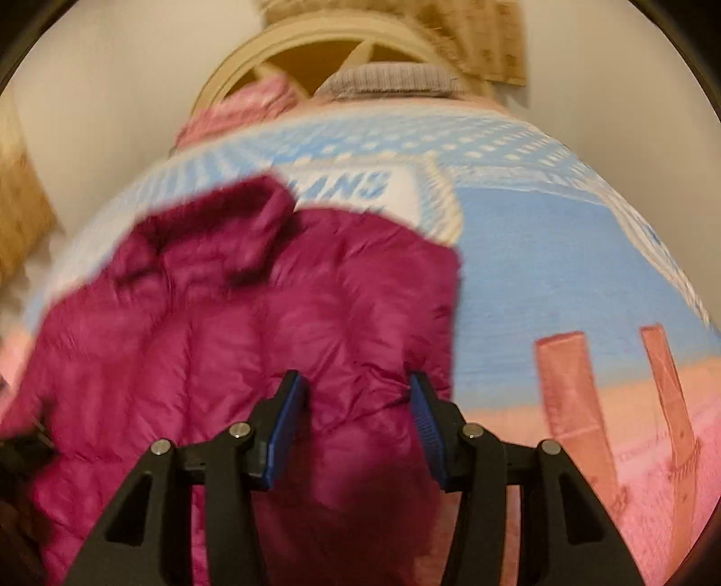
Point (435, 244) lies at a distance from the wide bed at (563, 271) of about 130 millimetres.
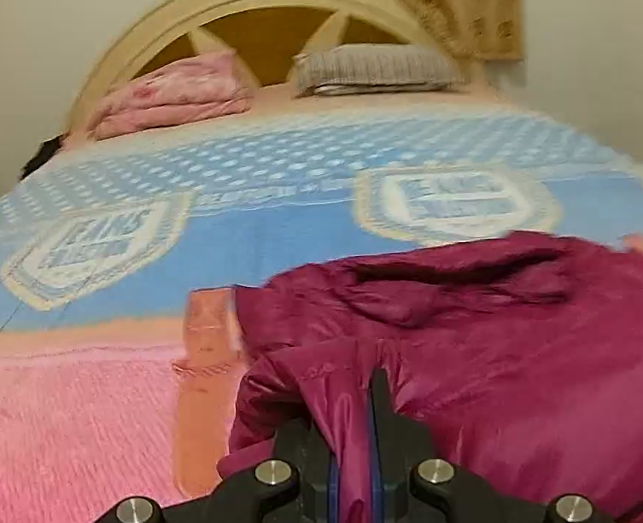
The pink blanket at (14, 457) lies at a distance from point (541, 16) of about 2352 millimetres.
